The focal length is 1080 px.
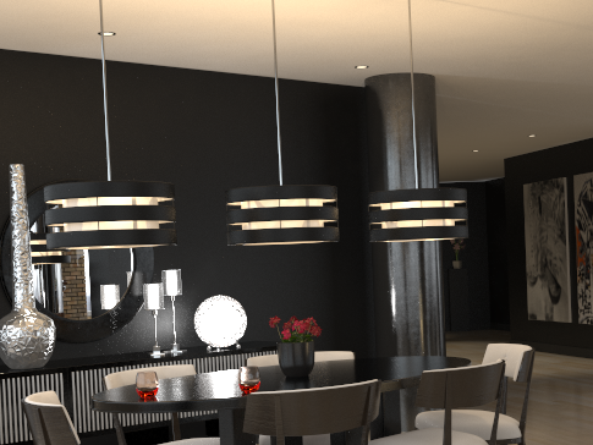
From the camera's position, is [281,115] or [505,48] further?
[281,115]

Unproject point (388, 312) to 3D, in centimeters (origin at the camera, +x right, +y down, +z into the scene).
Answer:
(70, 69, 823)

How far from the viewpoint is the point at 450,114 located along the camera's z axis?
10.6 metres

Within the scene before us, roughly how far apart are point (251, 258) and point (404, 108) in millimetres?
1622

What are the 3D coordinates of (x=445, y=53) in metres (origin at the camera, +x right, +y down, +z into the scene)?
(1.04, -1.17, 7.51)

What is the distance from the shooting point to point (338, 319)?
8521mm

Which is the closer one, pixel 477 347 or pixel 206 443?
pixel 206 443

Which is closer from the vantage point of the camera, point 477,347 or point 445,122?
point 445,122

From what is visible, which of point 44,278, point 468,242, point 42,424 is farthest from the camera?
point 468,242

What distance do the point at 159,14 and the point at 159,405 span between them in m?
2.57

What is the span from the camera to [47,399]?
476 cm

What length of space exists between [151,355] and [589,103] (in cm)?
518

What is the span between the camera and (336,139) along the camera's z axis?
8625 mm

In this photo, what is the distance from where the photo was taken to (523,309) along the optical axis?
586 inches

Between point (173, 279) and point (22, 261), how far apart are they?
110 centimetres

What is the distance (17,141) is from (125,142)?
0.75 m

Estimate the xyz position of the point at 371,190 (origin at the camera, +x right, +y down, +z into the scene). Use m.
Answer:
(0.58, -0.25, 8.40)

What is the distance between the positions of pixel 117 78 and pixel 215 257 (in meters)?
1.41

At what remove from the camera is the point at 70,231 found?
448cm

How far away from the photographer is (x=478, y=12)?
249 inches

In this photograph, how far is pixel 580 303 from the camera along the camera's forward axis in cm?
1330

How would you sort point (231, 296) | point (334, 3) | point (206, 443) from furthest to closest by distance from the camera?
1. point (231, 296)
2. point (334, 3)
3. point (206, 443)

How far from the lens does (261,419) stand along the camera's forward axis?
4347mm
